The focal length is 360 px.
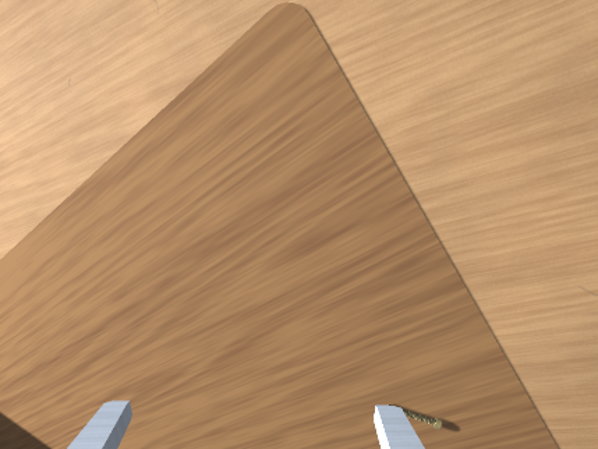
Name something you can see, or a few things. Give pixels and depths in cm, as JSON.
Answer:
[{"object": "bolt", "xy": [424, 419], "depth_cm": 16.3}]

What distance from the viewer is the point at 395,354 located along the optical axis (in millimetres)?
163

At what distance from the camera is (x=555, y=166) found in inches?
5.36

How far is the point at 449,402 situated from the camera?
16.2 centimetres

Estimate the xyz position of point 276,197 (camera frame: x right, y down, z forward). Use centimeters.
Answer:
(-1.1, -1.1, 16.0)

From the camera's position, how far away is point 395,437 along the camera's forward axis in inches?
3.50

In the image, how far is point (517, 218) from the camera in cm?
14.2

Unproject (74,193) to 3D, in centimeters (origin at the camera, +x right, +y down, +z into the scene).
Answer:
(-12.1, -1.6, 18.5)

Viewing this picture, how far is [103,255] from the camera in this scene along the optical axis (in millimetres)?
189

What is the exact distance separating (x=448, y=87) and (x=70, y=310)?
228mm

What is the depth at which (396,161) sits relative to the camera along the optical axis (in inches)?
5.80

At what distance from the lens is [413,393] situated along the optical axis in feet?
0.54
